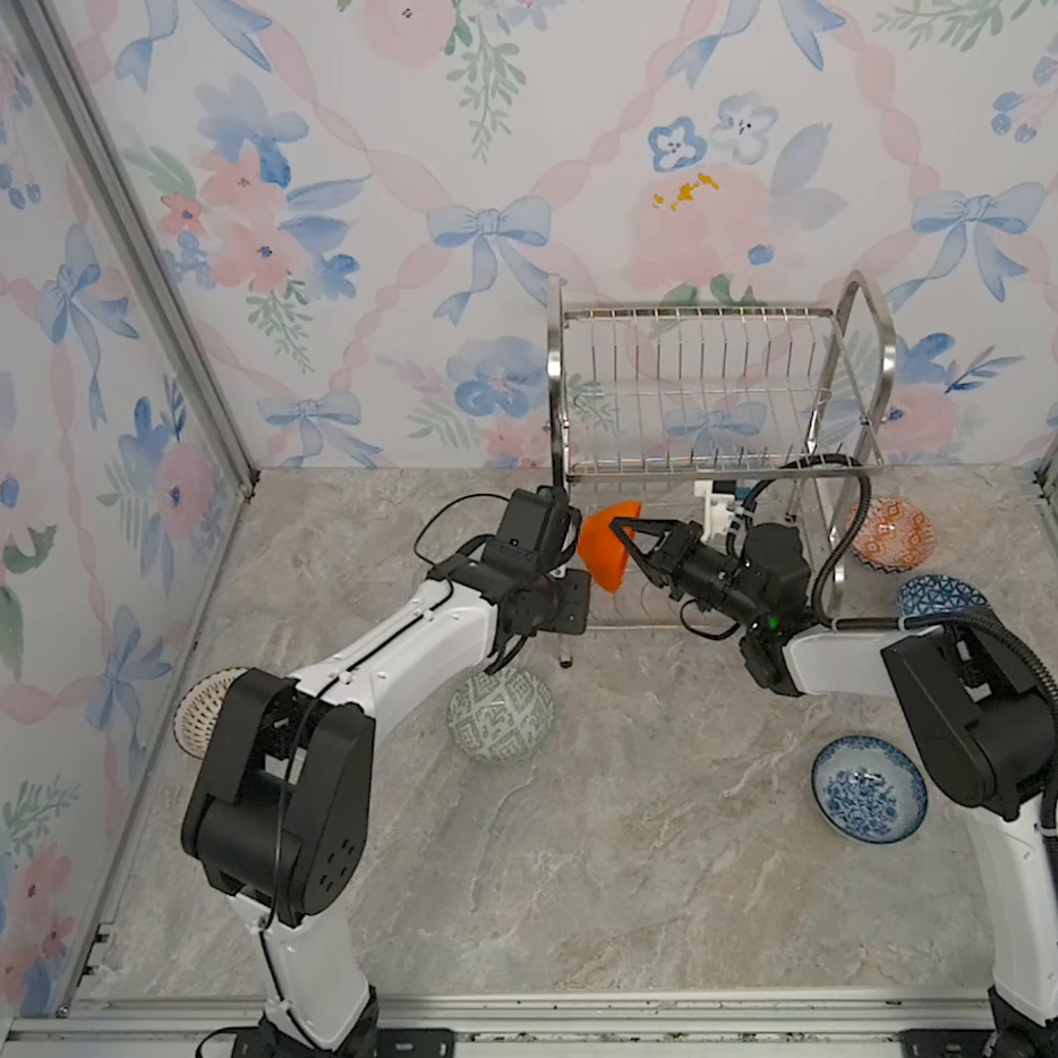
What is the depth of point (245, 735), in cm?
50.2
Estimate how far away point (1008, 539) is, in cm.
115.2
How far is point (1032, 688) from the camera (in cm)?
61.3
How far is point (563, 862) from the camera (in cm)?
87.9
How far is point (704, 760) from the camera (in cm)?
94.9
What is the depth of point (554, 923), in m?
0.84
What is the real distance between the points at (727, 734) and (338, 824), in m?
0.57
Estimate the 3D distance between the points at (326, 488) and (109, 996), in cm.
66.2
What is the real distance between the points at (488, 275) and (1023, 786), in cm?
79.1
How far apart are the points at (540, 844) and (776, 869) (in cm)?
24.7
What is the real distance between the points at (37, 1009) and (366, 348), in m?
0.81
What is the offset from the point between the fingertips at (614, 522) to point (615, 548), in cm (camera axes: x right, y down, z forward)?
0.1, 2.9, -1.2
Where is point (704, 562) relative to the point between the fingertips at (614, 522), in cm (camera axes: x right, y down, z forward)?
9.3, 4.4, -6.2
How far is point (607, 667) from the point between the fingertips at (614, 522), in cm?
18.9
